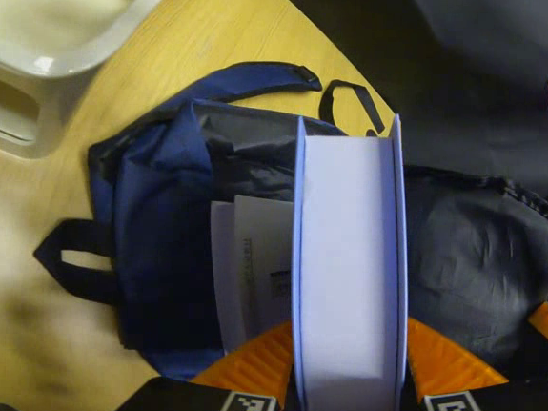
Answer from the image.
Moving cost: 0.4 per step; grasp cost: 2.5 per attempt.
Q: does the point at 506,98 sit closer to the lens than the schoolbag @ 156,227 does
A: No
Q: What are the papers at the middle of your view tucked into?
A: The open backpack
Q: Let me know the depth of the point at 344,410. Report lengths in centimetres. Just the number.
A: 9.0
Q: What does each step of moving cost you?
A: 0.4 per step
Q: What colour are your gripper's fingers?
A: Orange
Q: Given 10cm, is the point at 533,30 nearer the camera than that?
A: No
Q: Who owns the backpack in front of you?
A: I can't tell from the photo
